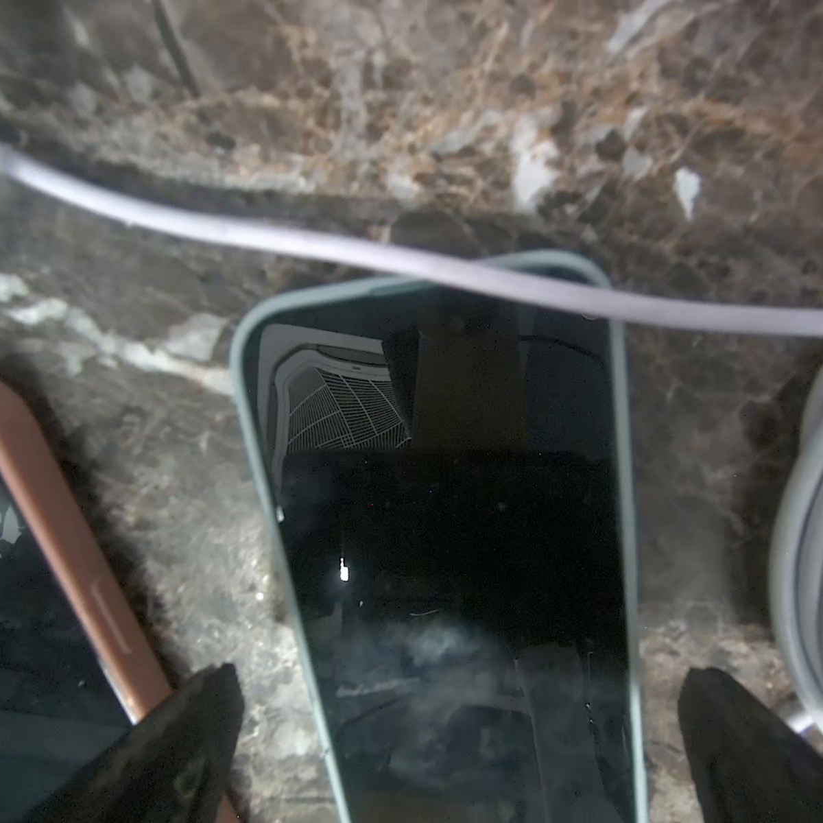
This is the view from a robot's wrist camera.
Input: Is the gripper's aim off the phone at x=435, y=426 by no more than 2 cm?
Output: no
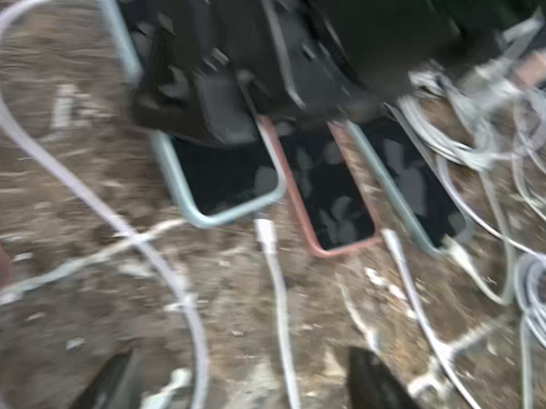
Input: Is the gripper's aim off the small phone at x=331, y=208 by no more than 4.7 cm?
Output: no
